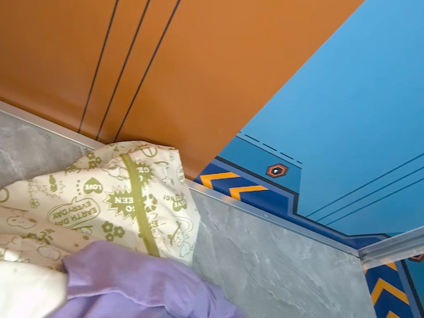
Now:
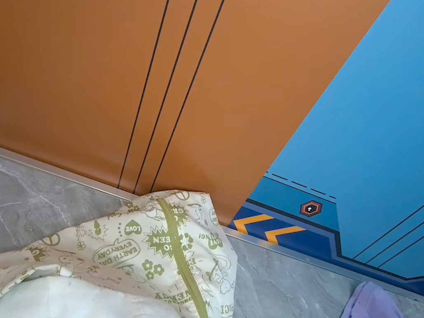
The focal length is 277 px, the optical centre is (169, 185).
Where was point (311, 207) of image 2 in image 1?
[278, 170]
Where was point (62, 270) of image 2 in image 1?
[7, 254]
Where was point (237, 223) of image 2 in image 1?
[204, 178]
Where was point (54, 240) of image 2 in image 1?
[1, 196]
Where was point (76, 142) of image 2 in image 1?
[27, 75]
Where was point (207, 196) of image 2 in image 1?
[175, 152]
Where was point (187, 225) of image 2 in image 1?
[152, 186]
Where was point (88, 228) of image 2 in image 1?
[42, 183]
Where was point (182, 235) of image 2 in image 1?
[146, 197]
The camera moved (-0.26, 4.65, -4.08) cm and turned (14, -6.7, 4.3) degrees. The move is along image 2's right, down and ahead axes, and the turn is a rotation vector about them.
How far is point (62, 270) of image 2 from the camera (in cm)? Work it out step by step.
Same point in image 1: (7, 254)
Lens distortion: small, but non-square pixels can throw off triangulation
Estimated depth ~ 28.7 cm
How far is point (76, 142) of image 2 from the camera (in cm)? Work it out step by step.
Same point in image 1: (27, 75)
Lens distortion: small, but non-square pixels can throw off triangulation
Estimated depth ~ 57.3 cm
